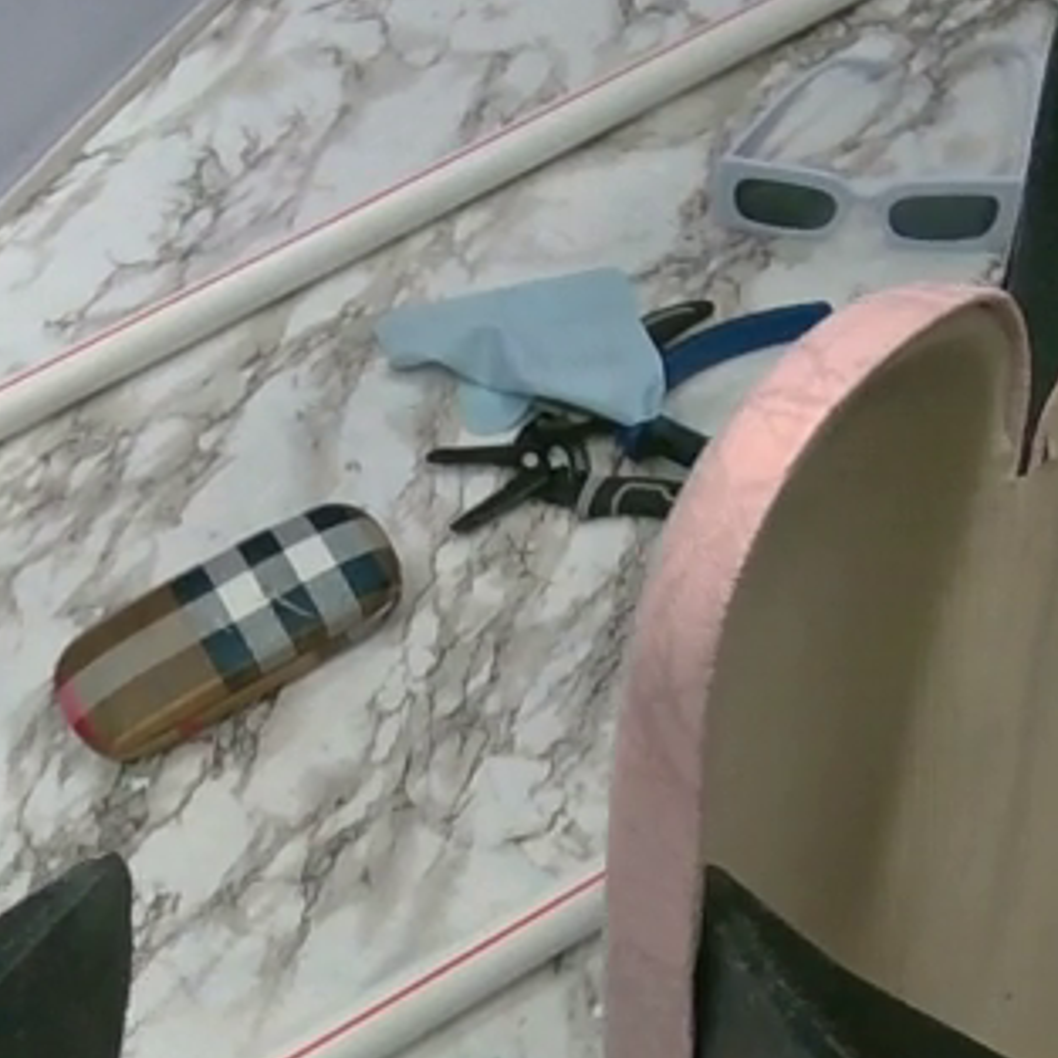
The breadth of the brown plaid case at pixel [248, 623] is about 6.2 cm.
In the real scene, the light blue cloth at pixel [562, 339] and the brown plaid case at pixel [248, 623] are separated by 22.0 cm, point to point.
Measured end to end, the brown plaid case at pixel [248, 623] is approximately 15.6 cm.
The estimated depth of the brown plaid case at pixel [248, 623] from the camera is 56.5 cm.
